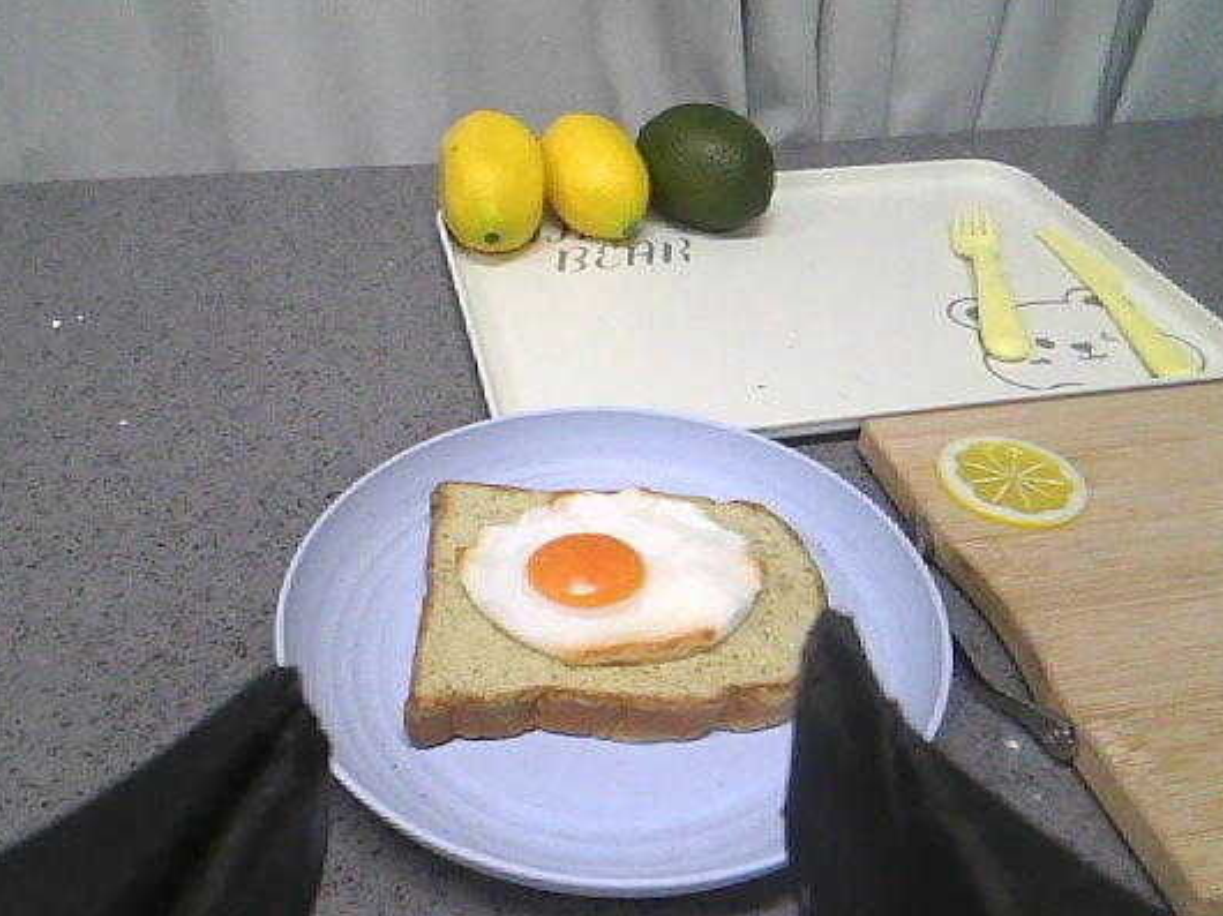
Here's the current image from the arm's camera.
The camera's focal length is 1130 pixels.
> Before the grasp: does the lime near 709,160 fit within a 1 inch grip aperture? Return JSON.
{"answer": false}
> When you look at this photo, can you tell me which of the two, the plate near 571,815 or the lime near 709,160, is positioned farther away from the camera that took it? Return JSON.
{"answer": "lime"}
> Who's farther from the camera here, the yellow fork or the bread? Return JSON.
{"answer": "yellow fork"}
